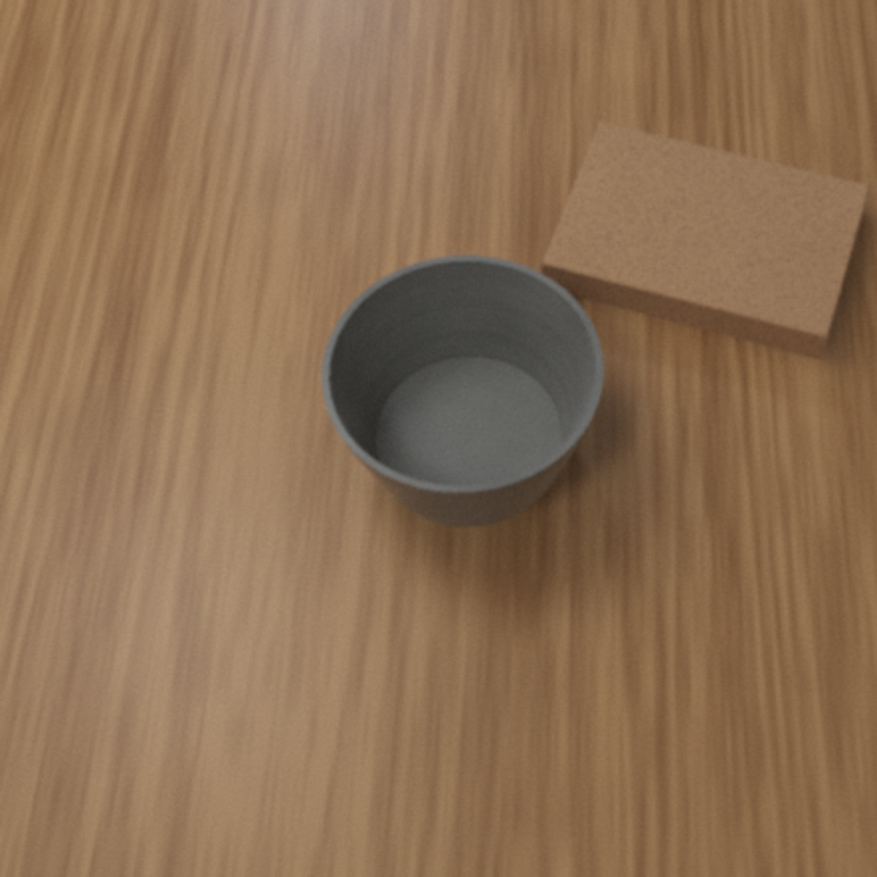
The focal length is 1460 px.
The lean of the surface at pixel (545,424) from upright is 90 degrees.
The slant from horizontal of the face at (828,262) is 0 degrees.
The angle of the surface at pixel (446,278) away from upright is 12 degrees.
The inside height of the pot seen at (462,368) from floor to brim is 5 cm.
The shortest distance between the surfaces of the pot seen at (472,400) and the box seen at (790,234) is 4 cm.
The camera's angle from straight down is 31 degrees.
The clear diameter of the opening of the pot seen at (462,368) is 11 cm.
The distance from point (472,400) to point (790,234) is 17 cm.
